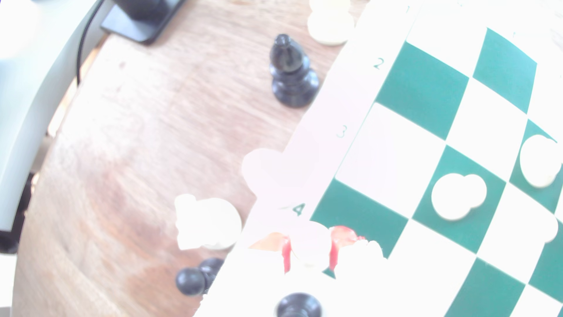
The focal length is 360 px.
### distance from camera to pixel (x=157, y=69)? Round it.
The camera is 17 cm from pixel (x=157, y=69).

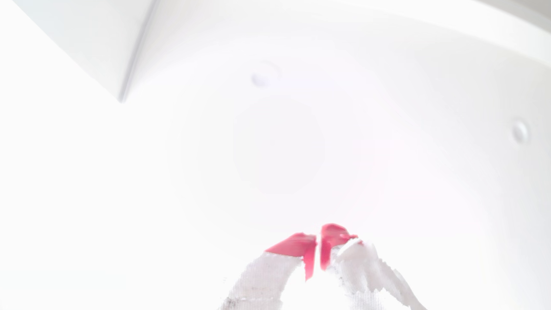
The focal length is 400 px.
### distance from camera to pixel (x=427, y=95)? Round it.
The camera is 52 cm from pixel (x=427, y=95).

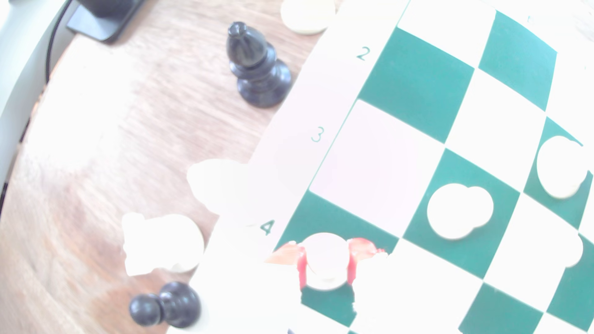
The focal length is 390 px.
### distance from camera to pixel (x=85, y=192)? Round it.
The camera is 14 cm from pixel (x=85, y=192).

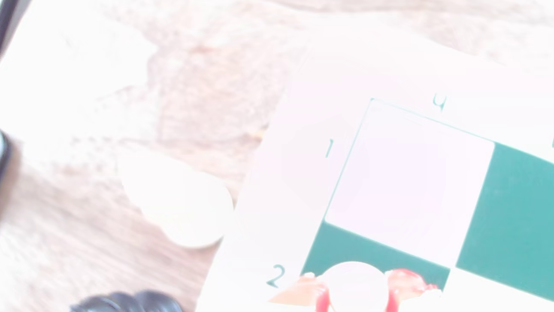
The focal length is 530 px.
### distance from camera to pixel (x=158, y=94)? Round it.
The camera is 17 cm from pixel (x=158, y=94).

